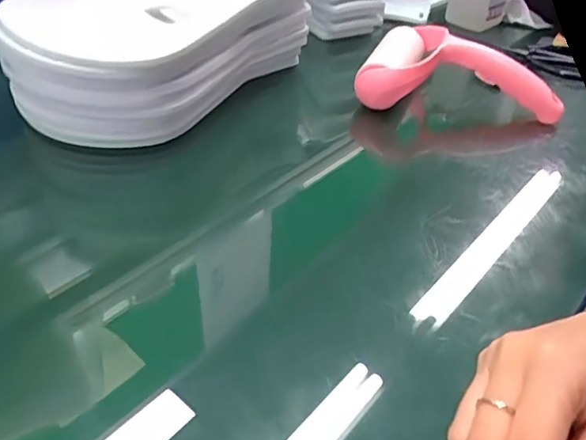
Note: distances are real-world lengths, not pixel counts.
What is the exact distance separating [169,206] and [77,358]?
29.7 centimetres

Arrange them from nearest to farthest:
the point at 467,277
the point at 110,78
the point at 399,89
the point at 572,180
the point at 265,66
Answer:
the point at 110,78 → the point at 399,89 → the point at 265,66 → the point at 467,277 → the point at 572,180

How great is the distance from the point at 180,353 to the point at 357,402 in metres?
0.38

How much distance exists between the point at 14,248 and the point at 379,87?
532 mm

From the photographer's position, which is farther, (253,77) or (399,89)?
(253,77)

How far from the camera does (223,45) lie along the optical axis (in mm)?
428

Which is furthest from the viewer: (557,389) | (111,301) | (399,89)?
(111,301)

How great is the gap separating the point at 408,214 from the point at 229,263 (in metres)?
0.90

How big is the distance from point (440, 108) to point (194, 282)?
52.2 centimetres

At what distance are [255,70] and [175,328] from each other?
63.4 centimetres

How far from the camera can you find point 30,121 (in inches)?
16.37

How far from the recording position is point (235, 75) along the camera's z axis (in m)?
0.46

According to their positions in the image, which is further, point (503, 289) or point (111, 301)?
point (503, 289)

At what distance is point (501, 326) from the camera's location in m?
1.40

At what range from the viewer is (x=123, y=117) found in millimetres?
383

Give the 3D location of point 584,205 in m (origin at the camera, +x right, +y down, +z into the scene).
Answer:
(0.942, -0.047, 1.712)

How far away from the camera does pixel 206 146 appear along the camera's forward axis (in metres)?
0.47

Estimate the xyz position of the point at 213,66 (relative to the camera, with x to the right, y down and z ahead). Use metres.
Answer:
(-0.063, -0.123, 0.421)

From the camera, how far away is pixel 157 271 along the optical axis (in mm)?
710

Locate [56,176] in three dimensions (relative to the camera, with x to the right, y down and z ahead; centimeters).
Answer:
(-19.5, -3.6, 43.5)

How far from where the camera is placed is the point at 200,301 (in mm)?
1011

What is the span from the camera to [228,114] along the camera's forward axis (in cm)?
48.8
